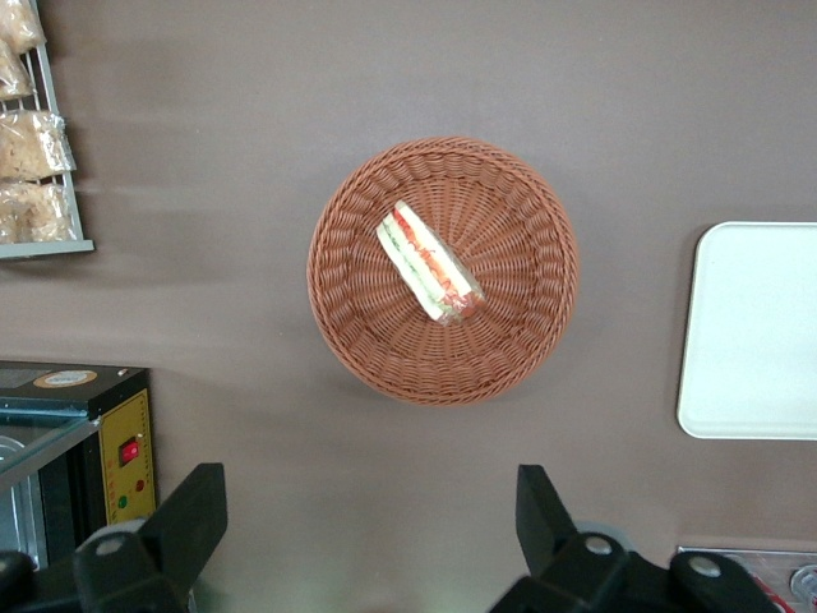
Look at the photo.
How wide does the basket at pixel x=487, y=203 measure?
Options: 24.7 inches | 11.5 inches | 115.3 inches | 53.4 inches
11.5 inches
